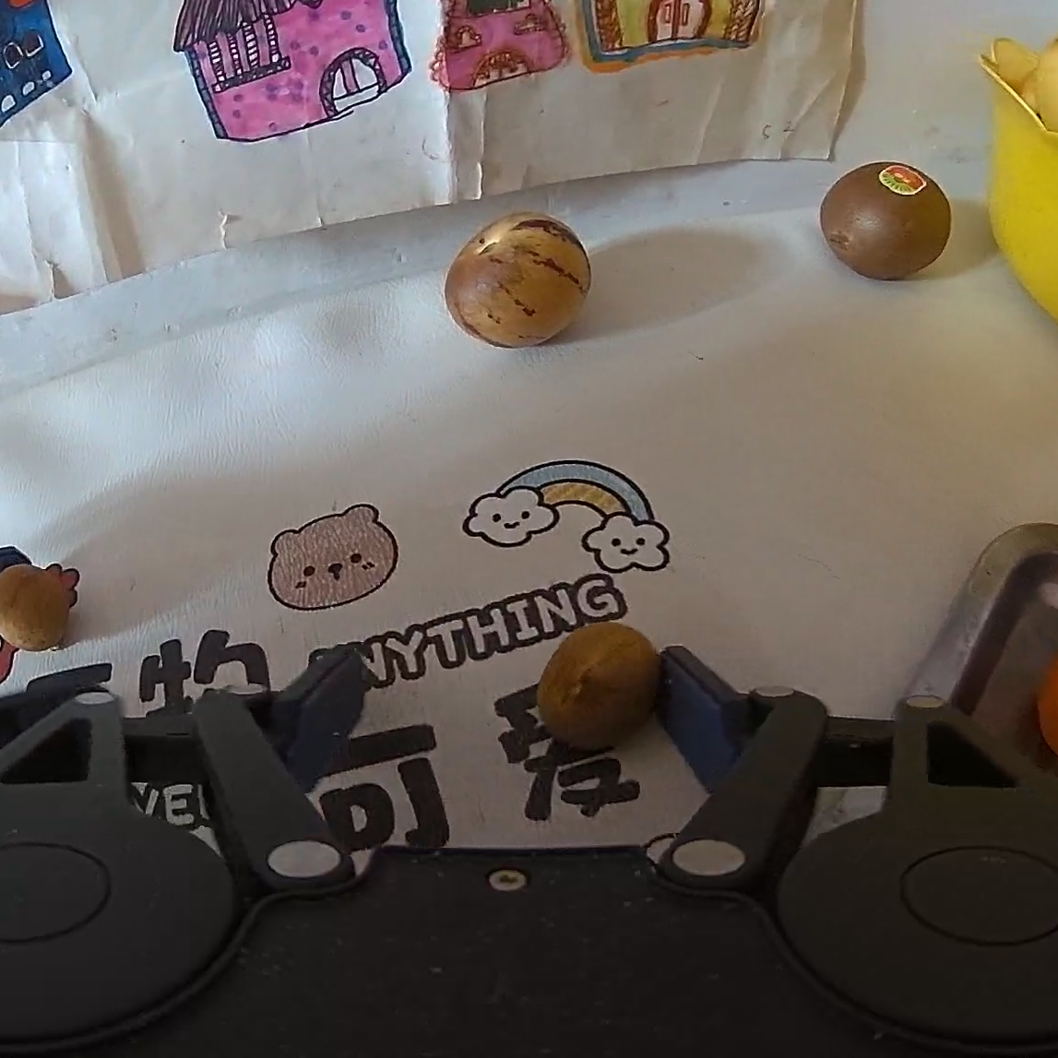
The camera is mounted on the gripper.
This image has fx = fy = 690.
Give me the width of the small brown round fruit at (600, 685), please.
26 mm
How much distance lies between the tray at (1054, 570) and the small brown round fruit at (600, 685), point to point?
147 mm
How much distance separates the camera from the tray at (1054, 570)?
159 mm
